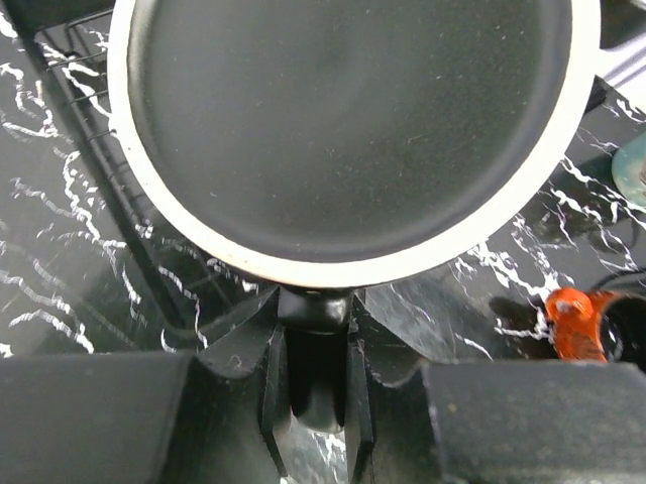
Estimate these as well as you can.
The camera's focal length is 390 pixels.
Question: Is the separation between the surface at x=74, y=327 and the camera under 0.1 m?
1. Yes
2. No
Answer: 2

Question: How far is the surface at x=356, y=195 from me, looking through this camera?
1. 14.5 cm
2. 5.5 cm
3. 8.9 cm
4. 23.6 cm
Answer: 3

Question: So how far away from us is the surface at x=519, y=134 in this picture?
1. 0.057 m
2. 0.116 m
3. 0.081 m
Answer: 3

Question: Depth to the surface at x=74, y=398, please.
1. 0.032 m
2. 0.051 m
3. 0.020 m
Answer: 1

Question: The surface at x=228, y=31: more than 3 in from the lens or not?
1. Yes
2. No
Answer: 1

